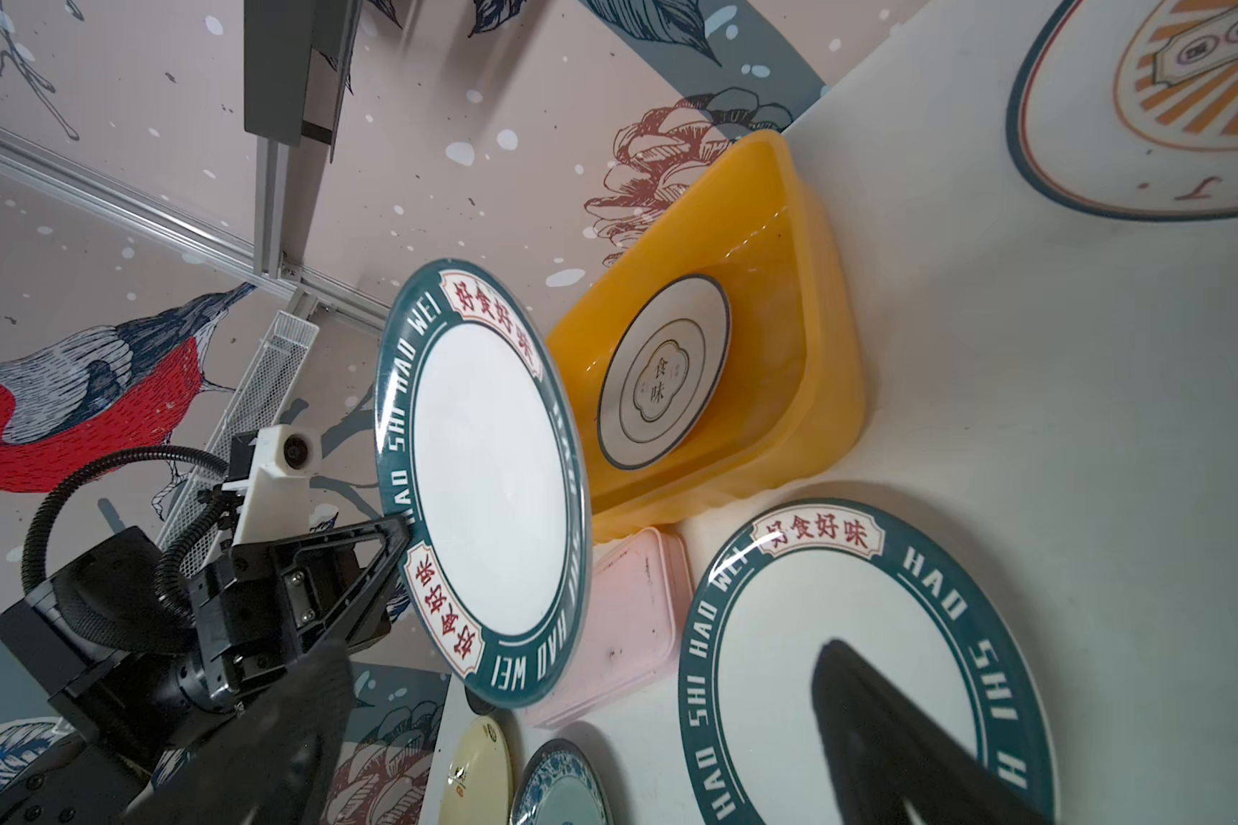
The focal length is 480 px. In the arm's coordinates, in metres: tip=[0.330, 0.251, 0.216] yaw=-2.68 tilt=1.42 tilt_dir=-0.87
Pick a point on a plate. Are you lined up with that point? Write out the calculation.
Plate: at (478, 444)
Spot straight below the gripper: (1026, 774)
Offset right in the picture ≈ -0.085 m
Offset up in the picture ≈ 0.114 m
Picture right, in the arm's axes = (cos(yaw), sin(yaw)) = (cos(-2.68), sin(-2.68)) = (-0.895, -0.445)
Picture up, in the arm's axes = (-sin(yaw), cos(yaw)) = (0.445, -0.895)
Move = offset right × picture right + offset up × picture up = -0.085 × (-0.895, -0.445) + 0.114 × (0.445, -0.895) = (0.127, -0.064) m
New position = tip + move = (0.330, 0.251) + (0.127, -0.064) = (0.457, 0.187) m
Distance to move = √(0.127² + (-0.064)²) = 0.142 m
Lined up (within 0.02 m)? 0.142 ≥ 0.02, so no
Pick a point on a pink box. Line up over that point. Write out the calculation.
Pink box: at (625, 656)
Spot straight below the gripper: (1026, 774)
Offset right in the picture ≈ -0.194 m
Offset up in the picture ≈ 0.091 m
Picture right, in the arm's axes = (cos(yaw), sin(yaw)) = (cos(-2.68), sin(-2.68)) = (-0.895, -0.445)
Picture up, in the arm's axes = (-sin(yaw), cos(yaw)) = (0.445, -0.895)
Move = offset right × picture right + offset up × picture up = -0.194 × (-0.895, -0.445) + 0.091 × (0.445, -0.895) = (0.214, 0.005) m
New position = tip + move = (0.330, 0.251) + (0.214, 0.005) = (0.544, 0.256) m
Distance to move = √(0.214² + 0.005²) = 0.214 m
Lined up to begin with (within 0.02 m)? 0.214 ≥ 0.02, so no
